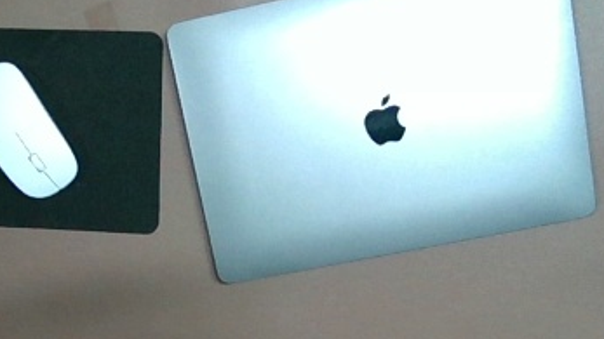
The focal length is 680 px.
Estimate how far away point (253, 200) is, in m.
0.545
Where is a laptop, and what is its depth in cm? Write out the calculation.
Position in the image: (387, 115)
Opposite edges: (192, 155), (578, 76)
Size in the image = sqrt((578 - 192)^2 + (155 - 76)^2) = 394 px
Real size: about 30.1 cm
Distance = focal length * real size / size in the image = 680 * 30.1 / 394 = 51.9 cm
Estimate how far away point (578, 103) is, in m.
0.513
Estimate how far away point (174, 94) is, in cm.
54.0
